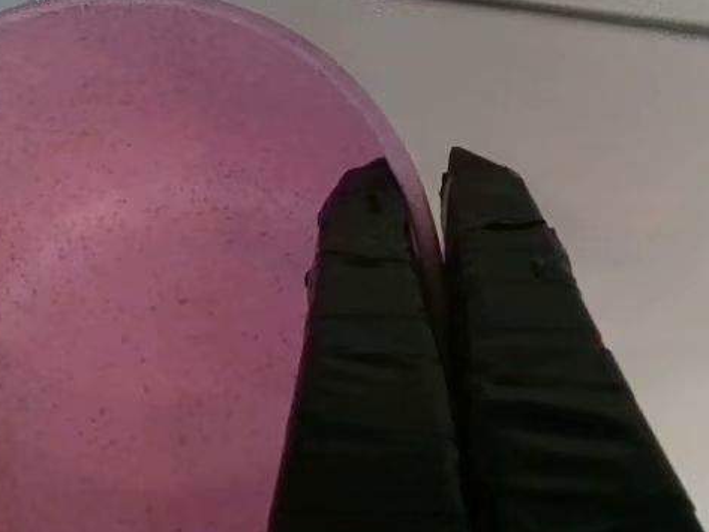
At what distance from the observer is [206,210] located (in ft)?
0.546

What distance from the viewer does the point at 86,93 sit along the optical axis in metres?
0.161

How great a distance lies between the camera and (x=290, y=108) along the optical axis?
155 millimetres

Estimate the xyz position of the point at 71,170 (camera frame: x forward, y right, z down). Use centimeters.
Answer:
(16.7, -4.9, -1.7)

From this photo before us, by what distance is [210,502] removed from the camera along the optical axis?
0.171 metres

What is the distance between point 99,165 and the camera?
16.7cm

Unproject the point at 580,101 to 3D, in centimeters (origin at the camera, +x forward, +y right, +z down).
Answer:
(22.1, 5.1, -3.8)

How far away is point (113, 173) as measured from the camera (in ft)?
0.550

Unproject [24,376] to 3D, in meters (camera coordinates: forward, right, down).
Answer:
(0.170, -0.058, 0.019)

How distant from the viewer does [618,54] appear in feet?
0.700

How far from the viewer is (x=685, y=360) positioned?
0.226 meters

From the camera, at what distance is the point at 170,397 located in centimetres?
17.0
